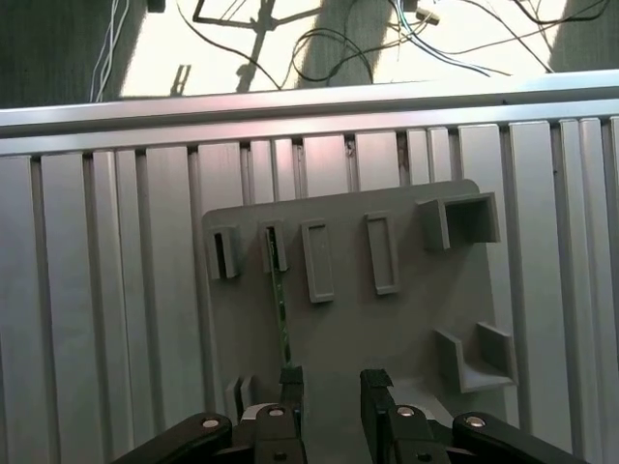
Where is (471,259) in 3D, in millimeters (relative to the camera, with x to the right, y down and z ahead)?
(121, 16, 282)

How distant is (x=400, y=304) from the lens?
0.919 feet

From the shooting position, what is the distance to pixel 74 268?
285mm

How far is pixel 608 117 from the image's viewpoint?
0.292 metres

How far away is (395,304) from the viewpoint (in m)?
0.280

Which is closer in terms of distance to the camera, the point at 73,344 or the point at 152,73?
the point at 73,344

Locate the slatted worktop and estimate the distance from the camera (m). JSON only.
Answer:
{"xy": [97, 320], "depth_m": 0.285}

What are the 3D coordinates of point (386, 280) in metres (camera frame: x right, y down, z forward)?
(0.055, 0.031, 0.271)

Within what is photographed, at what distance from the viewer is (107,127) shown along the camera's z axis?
291 millimetres

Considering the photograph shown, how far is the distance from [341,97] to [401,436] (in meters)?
0.245

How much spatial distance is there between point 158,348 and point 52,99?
114.4cm

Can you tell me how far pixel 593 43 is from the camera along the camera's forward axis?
1.073 meters

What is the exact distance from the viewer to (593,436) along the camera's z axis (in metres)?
0.288

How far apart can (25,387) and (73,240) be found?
0.378 feet

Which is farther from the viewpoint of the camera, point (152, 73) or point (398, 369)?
point (152, 73)

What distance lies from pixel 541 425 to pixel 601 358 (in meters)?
0.069

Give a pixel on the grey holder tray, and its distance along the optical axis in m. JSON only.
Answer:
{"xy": [387, 330], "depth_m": 0.280}

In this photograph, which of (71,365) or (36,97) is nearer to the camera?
(71,365)

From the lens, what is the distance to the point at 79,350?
28.4 cm
